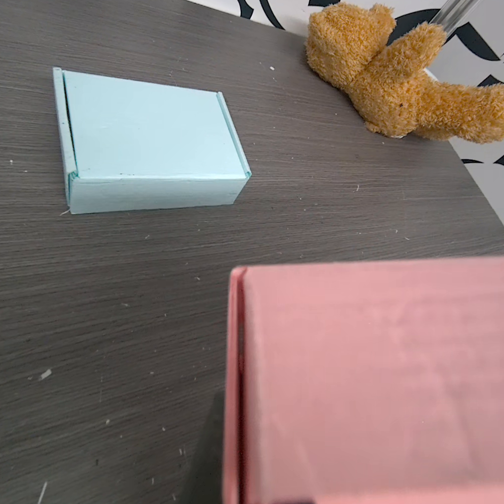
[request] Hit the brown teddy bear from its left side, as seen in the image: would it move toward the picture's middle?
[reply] no
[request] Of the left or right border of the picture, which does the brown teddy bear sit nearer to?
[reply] right
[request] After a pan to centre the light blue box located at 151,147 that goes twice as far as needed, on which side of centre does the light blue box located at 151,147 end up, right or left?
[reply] right
